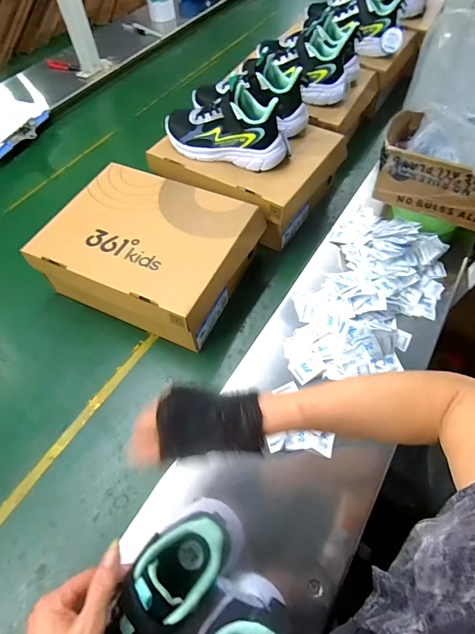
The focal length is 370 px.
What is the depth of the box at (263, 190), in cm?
73.2
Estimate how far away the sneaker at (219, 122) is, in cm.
64.0
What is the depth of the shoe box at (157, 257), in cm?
62.3
